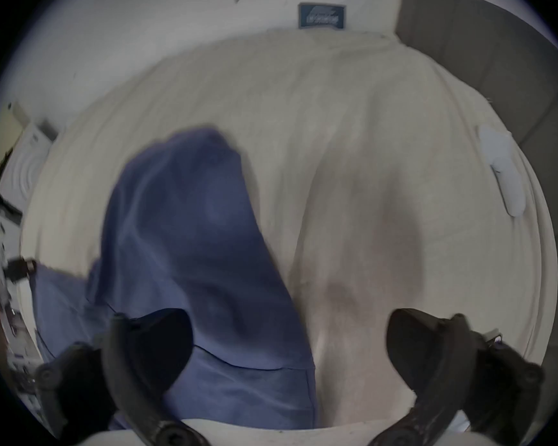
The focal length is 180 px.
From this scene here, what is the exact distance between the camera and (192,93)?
21.2 cm

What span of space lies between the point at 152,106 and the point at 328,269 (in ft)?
1.166

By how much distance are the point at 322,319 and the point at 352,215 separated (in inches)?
2.87

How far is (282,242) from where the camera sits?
0.400 feet

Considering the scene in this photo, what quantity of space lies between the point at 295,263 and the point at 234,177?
8.2 centimetres

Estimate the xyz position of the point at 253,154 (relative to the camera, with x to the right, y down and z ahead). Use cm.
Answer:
(-2.2, -5.9, 14.9)

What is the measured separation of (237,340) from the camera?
9.9 cm

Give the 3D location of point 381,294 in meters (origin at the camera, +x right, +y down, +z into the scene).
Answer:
(0.067, 0.047, 0.102)

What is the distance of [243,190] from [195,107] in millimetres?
161

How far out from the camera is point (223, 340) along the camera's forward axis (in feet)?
0.325

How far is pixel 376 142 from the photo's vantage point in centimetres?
13.8

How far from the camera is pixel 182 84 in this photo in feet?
0.785

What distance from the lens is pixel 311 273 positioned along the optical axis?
11.3 centimetres

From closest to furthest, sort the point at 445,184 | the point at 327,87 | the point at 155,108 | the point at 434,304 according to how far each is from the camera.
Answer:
1. the point at 434,304
2. the point at 445,184
3. the point at 327,87
4. the point at 155,108

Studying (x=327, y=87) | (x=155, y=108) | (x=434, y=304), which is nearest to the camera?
(x=434, y=304)

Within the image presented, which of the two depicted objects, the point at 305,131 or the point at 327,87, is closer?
the point at 305,131

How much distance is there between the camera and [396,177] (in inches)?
4.95

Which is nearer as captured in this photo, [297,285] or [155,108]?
[297,285]

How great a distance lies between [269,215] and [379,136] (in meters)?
0.125

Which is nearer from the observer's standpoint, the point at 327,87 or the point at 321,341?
the point at 321,341

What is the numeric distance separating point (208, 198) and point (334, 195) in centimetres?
9.6

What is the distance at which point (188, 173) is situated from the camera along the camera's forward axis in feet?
0.482

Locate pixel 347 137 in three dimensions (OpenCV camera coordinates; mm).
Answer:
(59, -76, 142)
